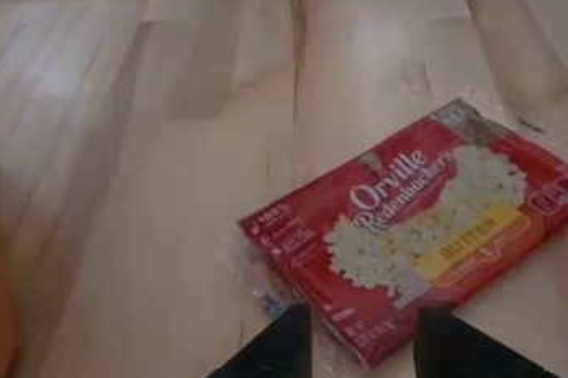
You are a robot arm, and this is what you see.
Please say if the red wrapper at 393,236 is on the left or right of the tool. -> Right
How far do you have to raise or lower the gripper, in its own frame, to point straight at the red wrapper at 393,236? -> 32 mm down
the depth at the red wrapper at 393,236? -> 261 mm
